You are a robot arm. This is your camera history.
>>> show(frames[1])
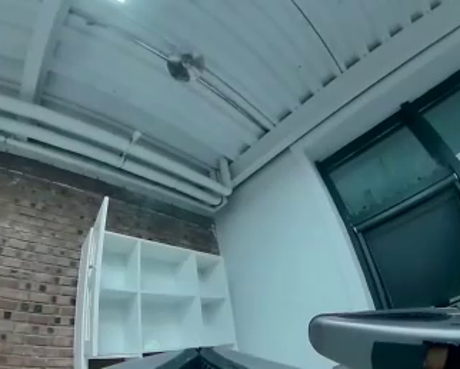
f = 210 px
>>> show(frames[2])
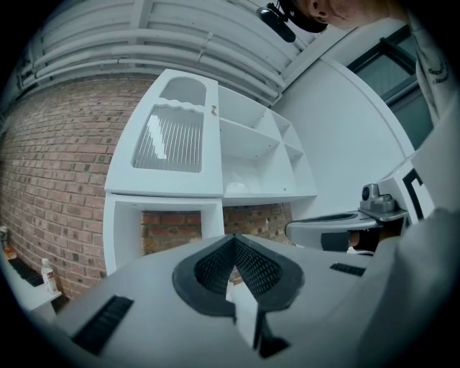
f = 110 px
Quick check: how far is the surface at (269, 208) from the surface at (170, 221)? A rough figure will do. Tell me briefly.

I get 0.6 m.

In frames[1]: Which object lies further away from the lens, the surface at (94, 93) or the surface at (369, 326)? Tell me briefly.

Looks like the surface at (94, 93).

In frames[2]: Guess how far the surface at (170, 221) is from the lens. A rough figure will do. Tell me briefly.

The depth is 0.5 m.

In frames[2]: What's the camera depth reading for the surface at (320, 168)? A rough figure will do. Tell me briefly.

Around 0.8 m.

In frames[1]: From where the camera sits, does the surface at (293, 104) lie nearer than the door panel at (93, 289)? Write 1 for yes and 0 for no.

0

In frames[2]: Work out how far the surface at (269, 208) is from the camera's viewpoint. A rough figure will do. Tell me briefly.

0.8 m or so.

